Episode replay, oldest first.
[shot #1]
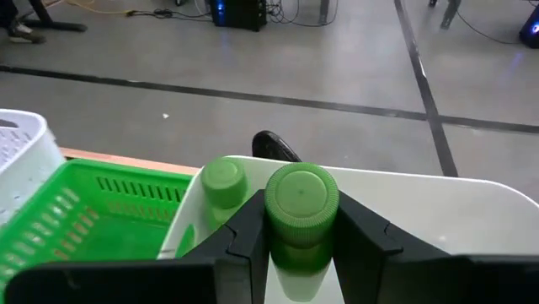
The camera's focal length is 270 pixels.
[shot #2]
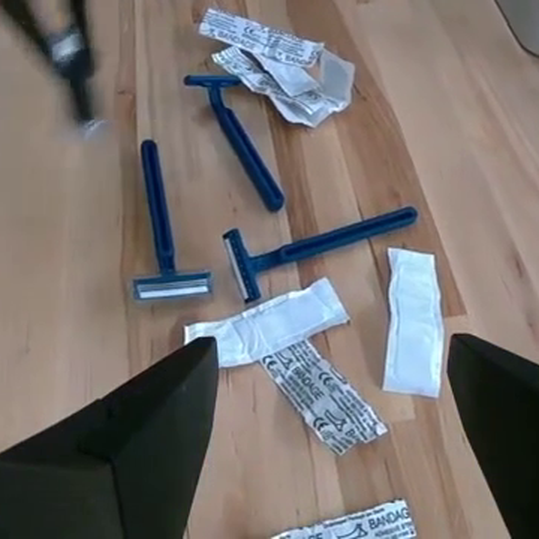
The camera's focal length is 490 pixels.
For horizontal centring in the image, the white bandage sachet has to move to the left.
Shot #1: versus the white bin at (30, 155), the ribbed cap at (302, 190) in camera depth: closer
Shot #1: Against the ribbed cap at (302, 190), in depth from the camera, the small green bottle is farther.
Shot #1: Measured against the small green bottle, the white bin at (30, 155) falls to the left in the image.
